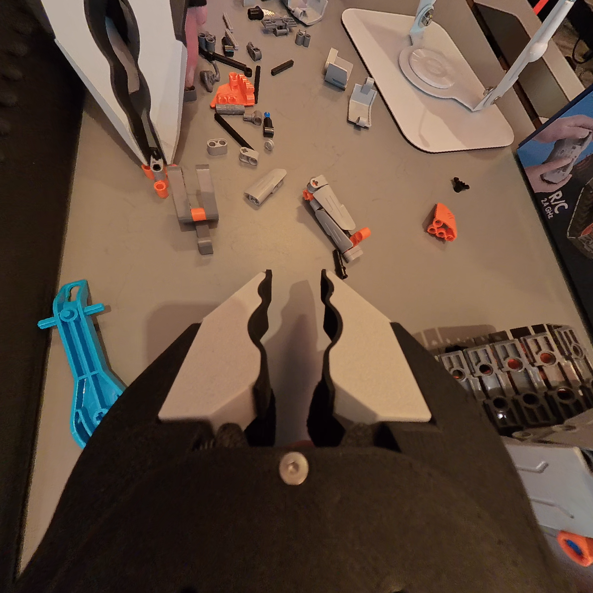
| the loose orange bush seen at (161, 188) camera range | 17.6 centimeters |
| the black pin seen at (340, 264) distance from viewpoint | 18.7 centimeters |
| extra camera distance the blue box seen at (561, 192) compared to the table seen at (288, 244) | 6.3 centimeters |
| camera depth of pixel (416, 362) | 7.8 centimeters |
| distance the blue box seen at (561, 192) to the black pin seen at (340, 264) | 25.8 centimeters |
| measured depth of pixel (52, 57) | 17.0 centimeters |
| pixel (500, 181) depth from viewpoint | 27.5 centimeters |
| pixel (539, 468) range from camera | 8.1 centimeters |
